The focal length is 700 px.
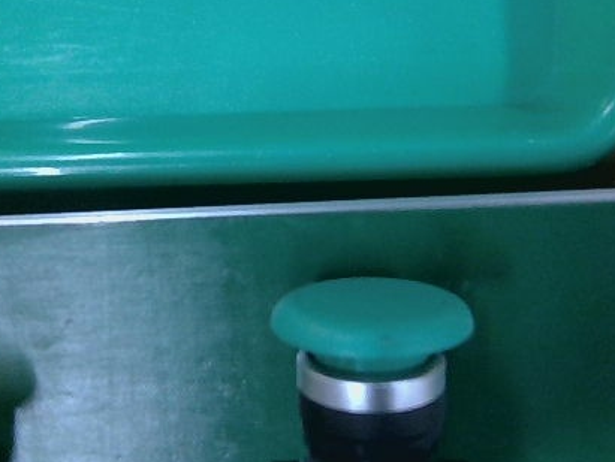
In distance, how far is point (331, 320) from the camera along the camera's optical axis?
13.5 centimetres

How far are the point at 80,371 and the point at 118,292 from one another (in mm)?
22

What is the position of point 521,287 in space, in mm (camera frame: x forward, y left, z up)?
(154, -47, -13)

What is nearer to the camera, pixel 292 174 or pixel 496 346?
pixel 496 346

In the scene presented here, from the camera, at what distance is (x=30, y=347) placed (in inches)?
6.42

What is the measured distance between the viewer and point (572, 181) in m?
0.208

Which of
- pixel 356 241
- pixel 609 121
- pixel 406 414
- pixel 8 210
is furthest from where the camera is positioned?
pixel 8 210

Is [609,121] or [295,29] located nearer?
[609,121]

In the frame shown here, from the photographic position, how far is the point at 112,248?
0.521 ft

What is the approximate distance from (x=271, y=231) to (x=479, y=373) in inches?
2.24

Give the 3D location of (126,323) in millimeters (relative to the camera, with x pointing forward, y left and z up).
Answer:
(161, 42, -21)

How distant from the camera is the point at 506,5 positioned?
8.35 inches

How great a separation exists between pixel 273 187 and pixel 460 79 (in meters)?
0.067

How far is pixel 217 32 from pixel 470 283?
0.116m

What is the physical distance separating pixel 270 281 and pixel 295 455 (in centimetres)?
4.2

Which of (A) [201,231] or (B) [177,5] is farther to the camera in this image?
(B) [177,5]

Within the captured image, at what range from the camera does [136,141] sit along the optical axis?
20.7cm

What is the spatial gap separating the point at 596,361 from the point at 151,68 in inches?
6.04

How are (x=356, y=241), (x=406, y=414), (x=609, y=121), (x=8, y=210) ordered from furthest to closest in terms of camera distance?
(x=8, y=210)
(x=609, y=121)
(x=356, y=241)
(x=406, y=414)

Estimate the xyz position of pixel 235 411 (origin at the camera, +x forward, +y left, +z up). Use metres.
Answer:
(0.161, 0.017, -0.042)

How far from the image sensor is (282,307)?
144 millimetres

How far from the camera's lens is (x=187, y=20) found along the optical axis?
0.218 metres

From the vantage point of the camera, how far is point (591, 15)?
0.199m
